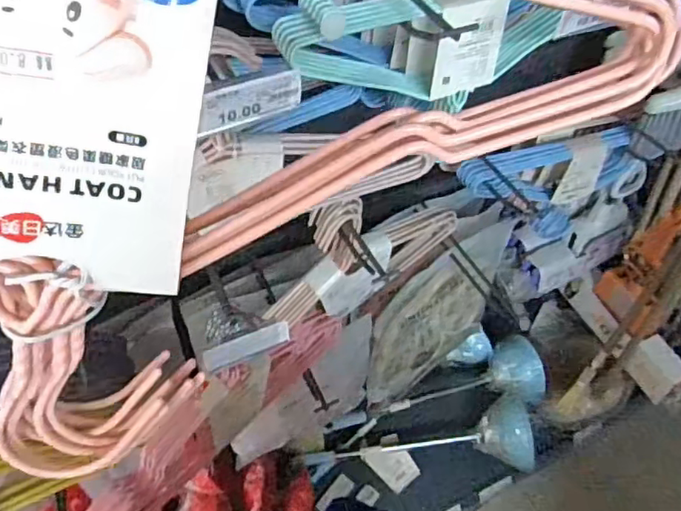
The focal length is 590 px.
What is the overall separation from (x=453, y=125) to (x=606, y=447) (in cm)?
148.4

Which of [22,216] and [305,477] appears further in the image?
[305,477]

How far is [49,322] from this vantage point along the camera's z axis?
0.740ft

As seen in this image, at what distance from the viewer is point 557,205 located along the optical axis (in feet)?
3.183

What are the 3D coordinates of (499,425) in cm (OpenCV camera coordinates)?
(35.4, 37.1, 134.5)

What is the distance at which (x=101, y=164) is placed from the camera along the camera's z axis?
0.635 feet

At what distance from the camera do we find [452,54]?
583mm

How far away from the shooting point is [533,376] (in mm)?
1407

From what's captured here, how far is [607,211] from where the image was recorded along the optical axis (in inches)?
48.43

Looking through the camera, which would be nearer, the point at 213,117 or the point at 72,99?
the point at 72,99

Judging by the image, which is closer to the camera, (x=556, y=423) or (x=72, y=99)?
(x=72, y=99)

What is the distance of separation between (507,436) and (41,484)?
0.952m

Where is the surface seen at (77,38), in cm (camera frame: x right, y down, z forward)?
(-7.8, -6.5, 17.2)

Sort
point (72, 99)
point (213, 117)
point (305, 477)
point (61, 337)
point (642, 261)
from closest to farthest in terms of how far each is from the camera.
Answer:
1. point (72, 99)
2. point (61, 337)
3. point (213, 117)
4. point (642, 261)
5. point (305, 477)

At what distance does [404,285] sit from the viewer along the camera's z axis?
1071 millimetres

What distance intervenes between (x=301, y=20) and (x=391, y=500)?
1124 millimetres

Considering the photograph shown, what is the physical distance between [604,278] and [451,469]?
56.8 cm

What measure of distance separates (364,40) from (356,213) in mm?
211

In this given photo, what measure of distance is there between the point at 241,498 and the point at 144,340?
0.444m

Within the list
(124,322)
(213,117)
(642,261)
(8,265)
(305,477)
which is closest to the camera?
(8,265)

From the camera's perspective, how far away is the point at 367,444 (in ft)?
4.621

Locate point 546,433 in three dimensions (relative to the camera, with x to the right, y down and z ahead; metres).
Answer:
(0.478, 0.405, 1.398)

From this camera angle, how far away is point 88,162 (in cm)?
19.3
